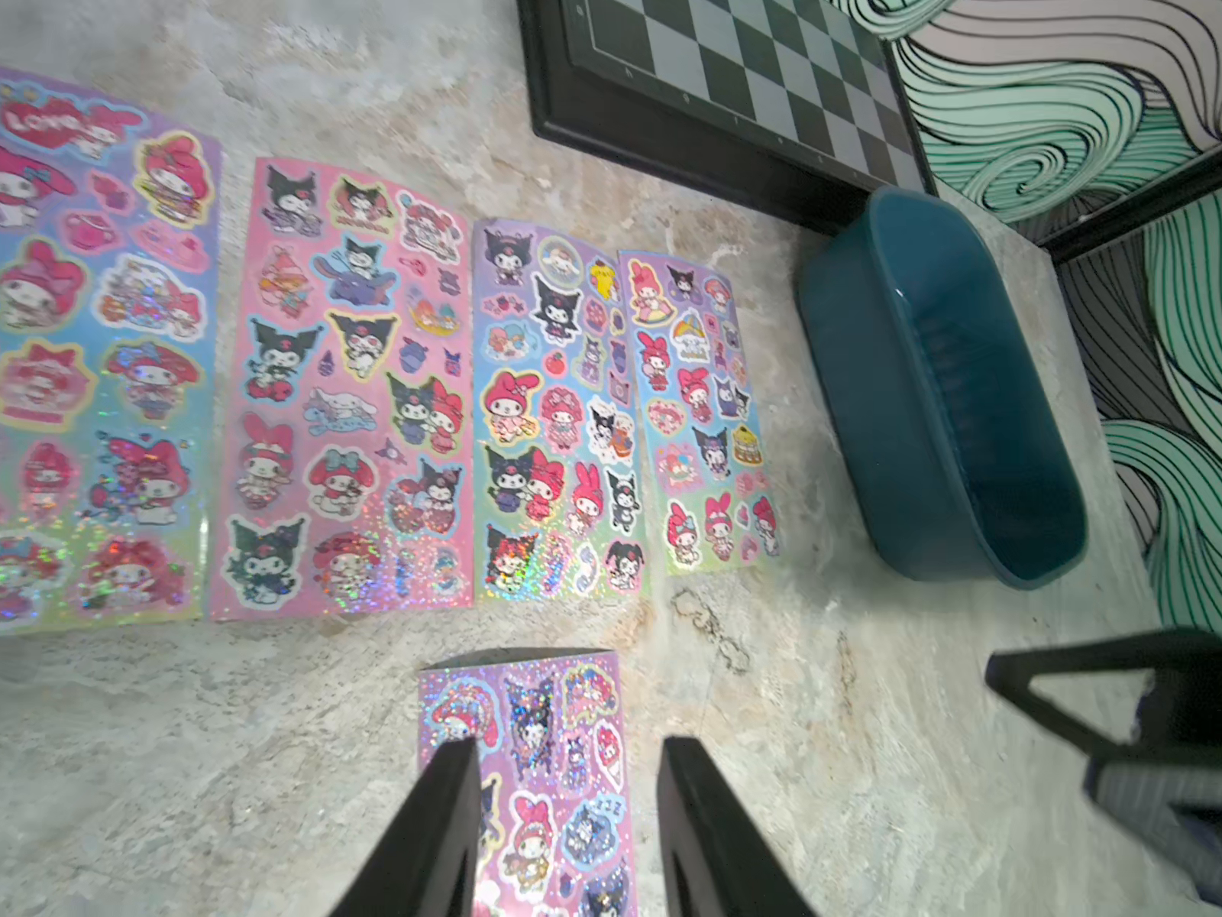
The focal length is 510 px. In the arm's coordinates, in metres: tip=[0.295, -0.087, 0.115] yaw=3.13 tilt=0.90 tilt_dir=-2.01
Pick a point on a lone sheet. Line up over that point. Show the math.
Lone sheet: pixel (546, 715)
Where the gripper would land: (430, 707)
Gap right in the picture ≈ 0.047 m
Gap up in the picture ≈ -0.004 m
Picture right, in the arm's axes = (cos(yaw), sin(yaw)) = (cos(3.13), sin(3.13)) = (-1.000, 0.012)
Picture up, in the arm's axes = (-sin(yaw), cos(yaw)) = (-0.012, -1.000)
Move = gap right × picture right + gap up × picture up = 0.047 × (-1.000, 0.012) + (-0.004) × (-0.012, -1.000) = (-0.047, 0.005) m
New position = tip + move = (0.295, -0.087) + (-0.047, 0.005) = (0.248, -0.082) m
Length of the move = √((-0.047)² + 0.005²) = 0.047 m
Lined up already (within 0.02 m)? 0.047 ≥ 0.02, so no
